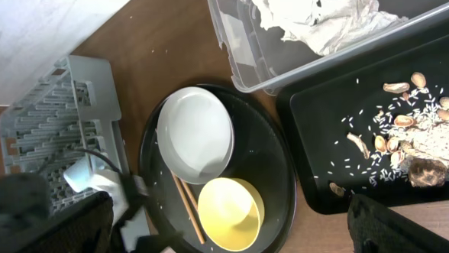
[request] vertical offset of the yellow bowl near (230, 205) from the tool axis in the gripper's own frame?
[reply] Down by 27.0cm
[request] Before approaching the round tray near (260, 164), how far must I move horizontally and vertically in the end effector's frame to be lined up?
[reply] Right by 5.2cm, then down by 18.2cm
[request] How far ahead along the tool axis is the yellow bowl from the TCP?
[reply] 27.2cm
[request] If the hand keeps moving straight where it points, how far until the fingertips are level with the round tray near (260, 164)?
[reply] 27.9cm
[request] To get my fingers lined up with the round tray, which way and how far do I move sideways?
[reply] Right by 5.2cm
